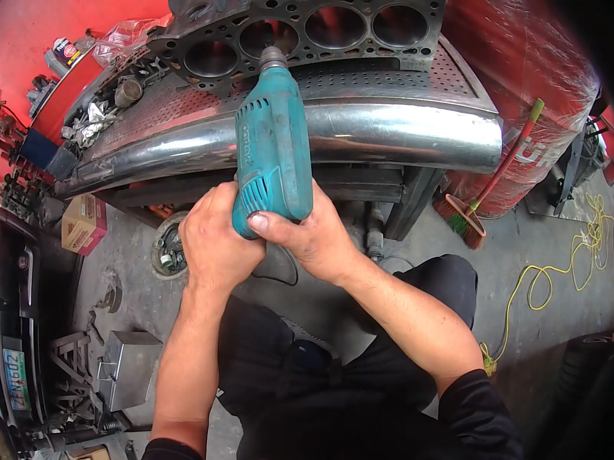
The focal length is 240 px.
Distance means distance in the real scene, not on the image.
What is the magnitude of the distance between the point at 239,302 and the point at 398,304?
450 mm

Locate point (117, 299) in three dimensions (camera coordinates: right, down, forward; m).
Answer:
(-1.011, 0.378, 0.931)

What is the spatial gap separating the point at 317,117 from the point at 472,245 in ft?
2.575

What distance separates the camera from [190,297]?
227 millimetres

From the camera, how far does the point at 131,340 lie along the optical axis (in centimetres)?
68.9

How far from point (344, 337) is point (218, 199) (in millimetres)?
691

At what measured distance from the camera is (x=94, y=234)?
1087mm

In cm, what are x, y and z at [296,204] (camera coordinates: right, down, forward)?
(-0.8, -2.0, 18.8)

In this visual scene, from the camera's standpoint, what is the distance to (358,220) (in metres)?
0.883

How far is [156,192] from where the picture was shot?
75.4cm

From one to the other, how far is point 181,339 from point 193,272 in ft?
0.272

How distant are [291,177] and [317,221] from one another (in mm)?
56

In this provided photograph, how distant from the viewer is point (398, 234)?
0.765 metres

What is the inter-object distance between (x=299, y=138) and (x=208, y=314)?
20.1 centimetres

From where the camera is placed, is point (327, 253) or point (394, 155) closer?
point (327, 253)

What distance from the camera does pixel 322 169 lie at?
1.654 feet

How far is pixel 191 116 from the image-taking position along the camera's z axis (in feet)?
1.003

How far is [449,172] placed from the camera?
2.297 feet

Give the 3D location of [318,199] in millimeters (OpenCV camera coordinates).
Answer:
(12, -29, 231)
